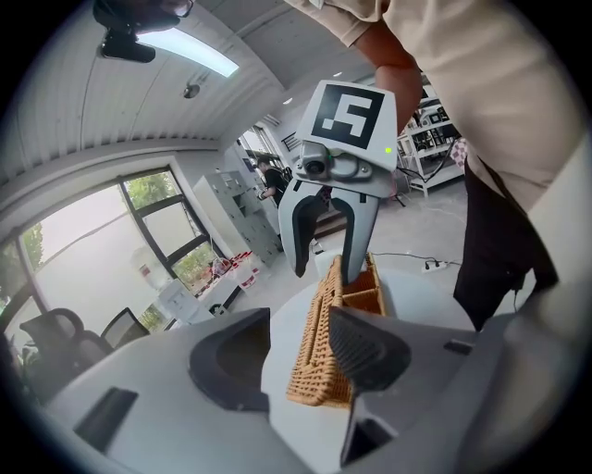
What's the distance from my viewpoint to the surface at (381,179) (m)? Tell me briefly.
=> Depth: 0.11 meters.
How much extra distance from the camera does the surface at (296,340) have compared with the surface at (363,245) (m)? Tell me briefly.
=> 0.20 meters.
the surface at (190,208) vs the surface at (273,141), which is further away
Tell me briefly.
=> Farther: the surface at (273,141)
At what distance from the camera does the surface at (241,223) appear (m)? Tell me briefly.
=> Estimated at 2.38 meters.
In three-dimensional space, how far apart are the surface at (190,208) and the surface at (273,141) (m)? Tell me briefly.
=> Roughly 5.94 meters in a straight line.
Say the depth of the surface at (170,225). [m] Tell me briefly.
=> 1.88 meters, roughly.
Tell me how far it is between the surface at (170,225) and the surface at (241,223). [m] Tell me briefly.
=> It comes to 1.29 meters.
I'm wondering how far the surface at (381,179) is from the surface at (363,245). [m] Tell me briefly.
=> About 0.06 meters, straight-line.
